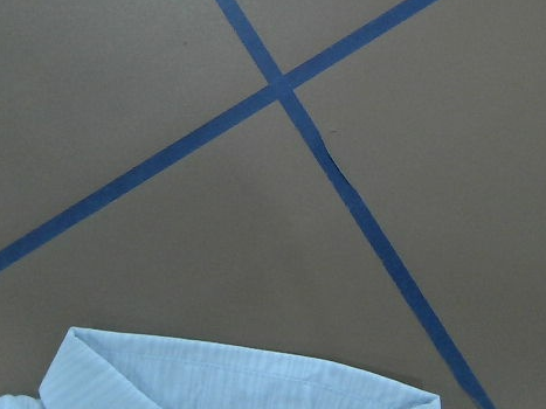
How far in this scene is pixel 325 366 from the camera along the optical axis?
300mm

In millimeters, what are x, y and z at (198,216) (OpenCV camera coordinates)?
(-42, 7, 304)

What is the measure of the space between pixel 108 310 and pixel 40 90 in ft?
0.43

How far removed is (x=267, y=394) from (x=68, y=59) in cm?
22.0

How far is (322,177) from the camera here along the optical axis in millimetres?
307

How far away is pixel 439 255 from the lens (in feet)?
1.00

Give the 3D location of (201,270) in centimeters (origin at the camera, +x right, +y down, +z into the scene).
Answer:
(-4.0, 3.7, 30.3)

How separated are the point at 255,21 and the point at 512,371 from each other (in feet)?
0.80

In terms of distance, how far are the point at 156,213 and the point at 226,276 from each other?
0.05 meters

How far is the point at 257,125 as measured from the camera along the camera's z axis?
308 millimetres

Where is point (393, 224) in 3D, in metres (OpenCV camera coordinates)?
(0.067, 0.011, 0.306)

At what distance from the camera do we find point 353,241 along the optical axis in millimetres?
305

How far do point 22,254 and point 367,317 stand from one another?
19.5cm

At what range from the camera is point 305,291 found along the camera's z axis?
30.3 centimetres

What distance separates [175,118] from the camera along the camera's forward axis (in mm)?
307

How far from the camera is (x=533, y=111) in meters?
0.31

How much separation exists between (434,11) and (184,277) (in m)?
0.21

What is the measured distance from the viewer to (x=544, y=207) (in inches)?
12.08
